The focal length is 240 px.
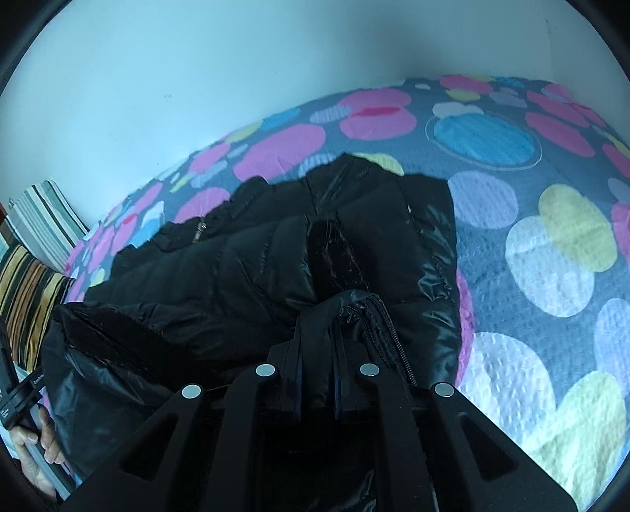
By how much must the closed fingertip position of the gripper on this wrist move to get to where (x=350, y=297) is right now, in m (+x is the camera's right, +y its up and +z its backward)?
(0.013, 0.021, 0.019)

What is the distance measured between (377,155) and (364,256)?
6.93 inches

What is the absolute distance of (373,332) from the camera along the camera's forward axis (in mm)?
105

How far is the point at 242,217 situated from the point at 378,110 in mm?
290

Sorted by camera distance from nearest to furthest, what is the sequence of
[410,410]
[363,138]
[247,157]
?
1. [410,410]
2. [363,138]
3. [247,157]

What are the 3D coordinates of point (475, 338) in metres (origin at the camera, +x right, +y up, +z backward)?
(0.094, -0.045, -0.117)

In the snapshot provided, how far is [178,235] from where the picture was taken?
264 millimetres

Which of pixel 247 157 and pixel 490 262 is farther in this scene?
pixel 247 157

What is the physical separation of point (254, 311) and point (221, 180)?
0.959 ft

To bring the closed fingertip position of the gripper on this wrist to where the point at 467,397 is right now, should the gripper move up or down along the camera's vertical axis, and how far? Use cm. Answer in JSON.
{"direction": "down", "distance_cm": 3.8}

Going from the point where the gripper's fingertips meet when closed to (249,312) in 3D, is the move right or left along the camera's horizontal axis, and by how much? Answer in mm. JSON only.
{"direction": "left", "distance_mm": 44}

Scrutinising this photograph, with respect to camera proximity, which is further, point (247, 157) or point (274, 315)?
point (247, 157)

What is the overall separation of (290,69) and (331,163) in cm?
39.9

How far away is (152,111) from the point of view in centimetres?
44.1

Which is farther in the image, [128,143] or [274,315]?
[128,143]

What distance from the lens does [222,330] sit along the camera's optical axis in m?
0.141

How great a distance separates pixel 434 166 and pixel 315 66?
1.345 ft

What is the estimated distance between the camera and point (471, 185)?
0.185 meters

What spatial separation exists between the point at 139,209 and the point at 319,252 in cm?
58.0

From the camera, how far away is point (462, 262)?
149 millimetres

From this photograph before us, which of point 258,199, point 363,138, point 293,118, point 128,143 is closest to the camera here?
point 258,199

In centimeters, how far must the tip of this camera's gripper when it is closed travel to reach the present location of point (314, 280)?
2.8

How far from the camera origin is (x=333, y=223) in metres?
0.147

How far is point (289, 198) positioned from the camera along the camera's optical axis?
215 millimetres

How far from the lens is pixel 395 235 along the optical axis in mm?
131

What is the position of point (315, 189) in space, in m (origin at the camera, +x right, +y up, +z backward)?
(-0.003, 0.067, -0.210)

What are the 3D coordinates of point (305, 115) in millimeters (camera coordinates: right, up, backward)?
(-25, 284, -402)
